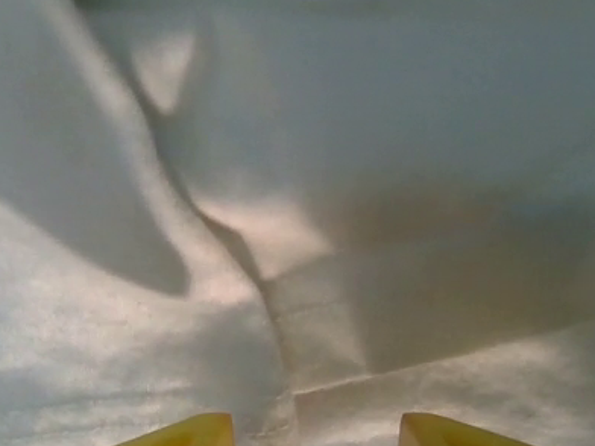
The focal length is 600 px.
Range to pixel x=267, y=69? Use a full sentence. Pixel x=267, y=69 has a depth from the camera of 9.9 centimeters.
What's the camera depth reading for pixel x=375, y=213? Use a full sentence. In this image, the depth of pixel x=375, y=213 is roughly 10.2 centimeters.
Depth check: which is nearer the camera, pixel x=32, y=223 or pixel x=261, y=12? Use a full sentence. In this photo, of pixel x=32, y=223 and pixel x=261, y=12, the one closer to the camera is pixel x=261, y=12.
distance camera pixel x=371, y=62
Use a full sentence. The range from the camera to pixel x=371, y=62 is 9.5 centimeters.
